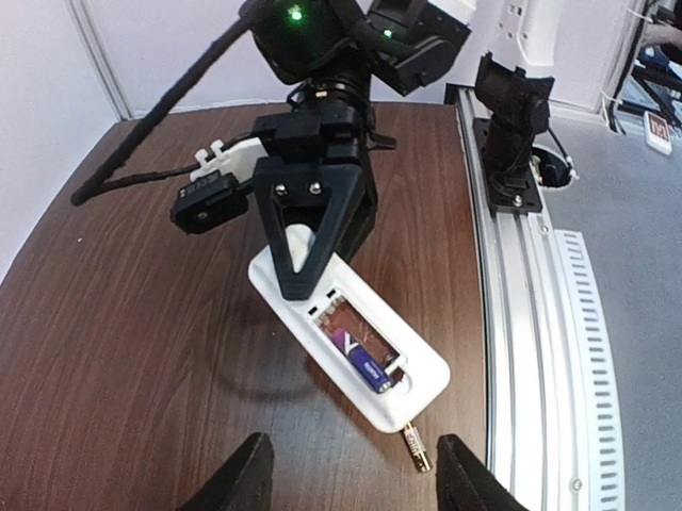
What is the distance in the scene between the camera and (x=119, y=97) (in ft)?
2.09

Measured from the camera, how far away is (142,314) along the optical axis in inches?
13.67

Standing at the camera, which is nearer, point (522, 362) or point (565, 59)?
point (522, 362)

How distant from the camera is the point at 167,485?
0.24 m

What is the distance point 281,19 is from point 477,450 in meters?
0.34

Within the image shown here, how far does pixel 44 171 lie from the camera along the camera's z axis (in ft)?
1.59

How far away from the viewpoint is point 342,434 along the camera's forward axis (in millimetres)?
271

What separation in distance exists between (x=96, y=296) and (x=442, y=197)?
444 millimetres

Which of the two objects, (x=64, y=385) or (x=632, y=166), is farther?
(x=632, y=166)

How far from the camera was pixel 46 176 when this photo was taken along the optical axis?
49.2 cm

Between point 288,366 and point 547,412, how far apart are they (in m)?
0.23

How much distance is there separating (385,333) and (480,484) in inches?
4.59

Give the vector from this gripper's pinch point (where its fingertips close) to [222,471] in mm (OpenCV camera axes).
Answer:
(-31, -6, -23)

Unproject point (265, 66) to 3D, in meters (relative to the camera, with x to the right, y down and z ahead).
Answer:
(-0.156, -0.368, 0.579)

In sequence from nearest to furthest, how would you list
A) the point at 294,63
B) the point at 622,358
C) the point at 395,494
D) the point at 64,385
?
the point at 294,63 → the point at 395,494 → the point at 622,358 → the point at 64,385

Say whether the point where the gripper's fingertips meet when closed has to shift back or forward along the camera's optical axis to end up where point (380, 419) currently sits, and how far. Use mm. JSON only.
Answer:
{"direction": "forward", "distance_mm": 74}

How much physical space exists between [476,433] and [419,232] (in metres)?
0.22

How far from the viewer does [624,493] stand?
0.672ft

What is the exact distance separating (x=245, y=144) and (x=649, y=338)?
42.4 cm

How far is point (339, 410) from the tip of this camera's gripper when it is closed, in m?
0.20

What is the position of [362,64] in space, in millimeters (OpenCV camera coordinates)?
(9, -155, 245)

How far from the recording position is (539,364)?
0.29 m

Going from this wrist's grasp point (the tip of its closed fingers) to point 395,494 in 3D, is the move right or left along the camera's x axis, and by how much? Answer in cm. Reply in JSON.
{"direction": "right", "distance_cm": 3.4}

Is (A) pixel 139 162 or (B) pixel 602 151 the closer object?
(B) pixel 602 151

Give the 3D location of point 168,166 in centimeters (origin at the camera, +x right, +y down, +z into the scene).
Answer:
(-28.6, -15.7, 50.1)

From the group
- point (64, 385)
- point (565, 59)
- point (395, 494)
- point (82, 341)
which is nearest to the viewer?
point (395, 494)

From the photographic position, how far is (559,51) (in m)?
0.47
